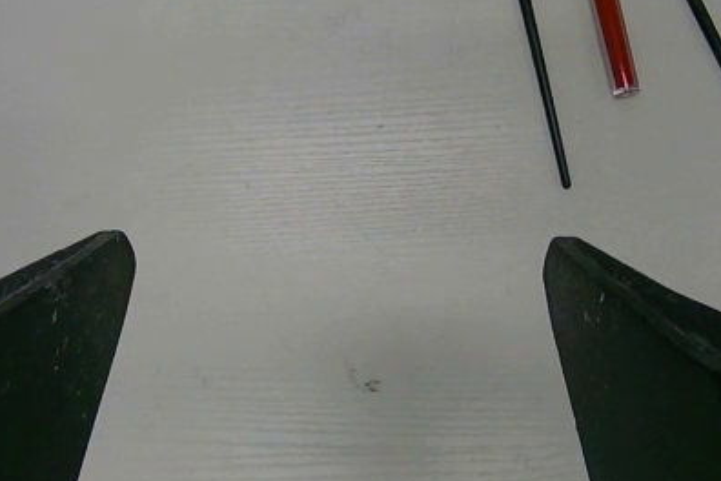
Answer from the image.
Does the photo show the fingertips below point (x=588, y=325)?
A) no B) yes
A)
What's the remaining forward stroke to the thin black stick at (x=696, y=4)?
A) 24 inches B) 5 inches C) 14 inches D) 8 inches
D)
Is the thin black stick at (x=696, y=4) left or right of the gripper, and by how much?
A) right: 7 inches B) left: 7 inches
A)
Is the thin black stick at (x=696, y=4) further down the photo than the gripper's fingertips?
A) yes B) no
B)
